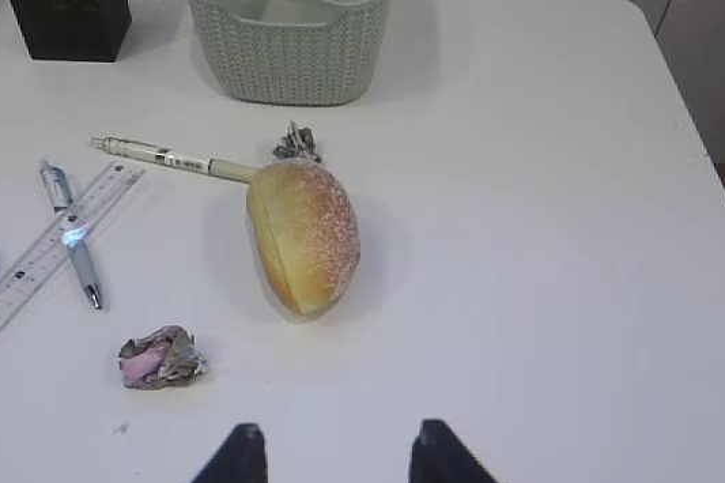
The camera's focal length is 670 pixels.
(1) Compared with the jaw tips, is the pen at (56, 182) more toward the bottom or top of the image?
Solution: top
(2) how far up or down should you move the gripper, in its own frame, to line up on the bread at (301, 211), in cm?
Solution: 3.8 cm down
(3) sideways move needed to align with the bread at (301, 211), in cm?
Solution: 1.4 cm left
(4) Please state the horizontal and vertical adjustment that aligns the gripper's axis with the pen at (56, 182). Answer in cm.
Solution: 18.6 cm left, then 4.5 cm down
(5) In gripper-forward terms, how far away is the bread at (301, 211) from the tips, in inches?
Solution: 10.5 in
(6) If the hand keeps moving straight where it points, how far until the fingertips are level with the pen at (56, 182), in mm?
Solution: 364 mm
